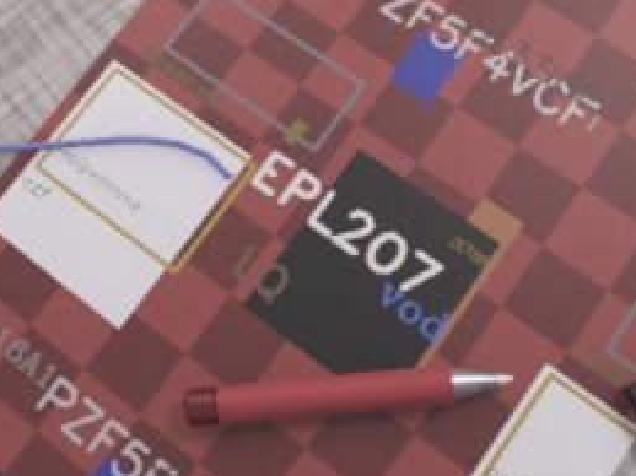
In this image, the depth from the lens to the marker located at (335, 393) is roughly 31.4cm.
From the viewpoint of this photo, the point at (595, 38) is 35.1cm away.
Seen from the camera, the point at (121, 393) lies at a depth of 32.9cm.
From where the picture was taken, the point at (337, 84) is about 35.0cm away.
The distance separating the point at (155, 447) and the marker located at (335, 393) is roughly 7.4cm.
